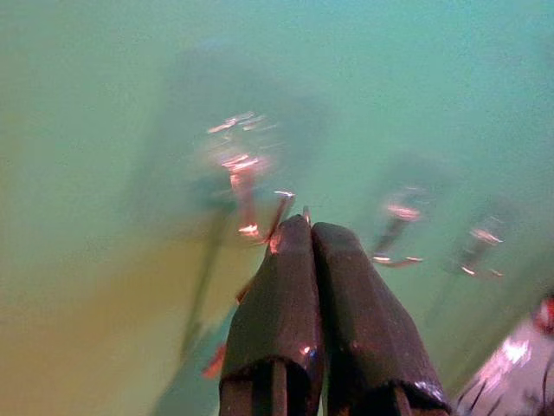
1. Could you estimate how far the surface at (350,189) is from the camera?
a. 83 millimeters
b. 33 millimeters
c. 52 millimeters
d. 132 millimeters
d
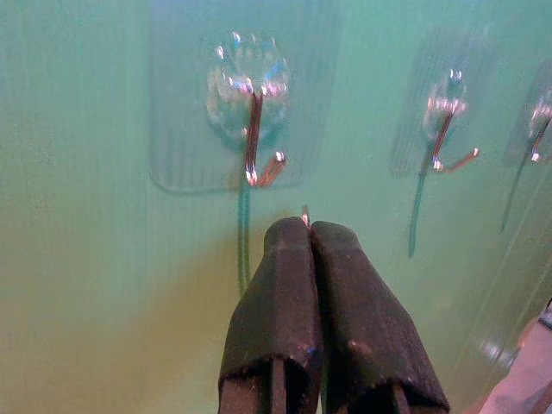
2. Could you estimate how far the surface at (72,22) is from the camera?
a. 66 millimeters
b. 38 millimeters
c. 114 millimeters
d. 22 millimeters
a
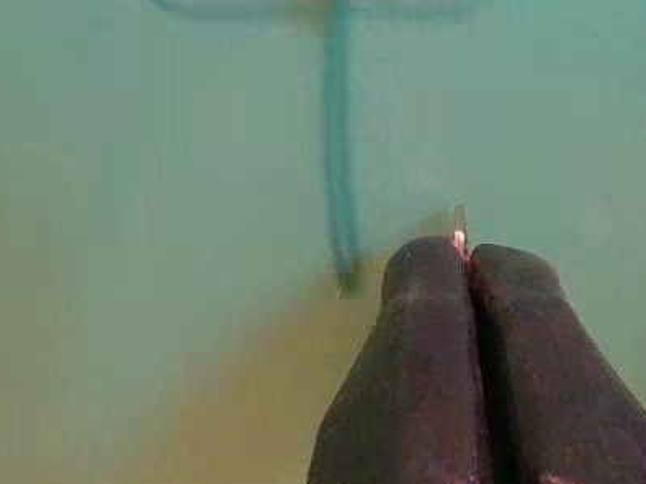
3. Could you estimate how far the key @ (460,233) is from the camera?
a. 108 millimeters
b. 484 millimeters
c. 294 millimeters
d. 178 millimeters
a
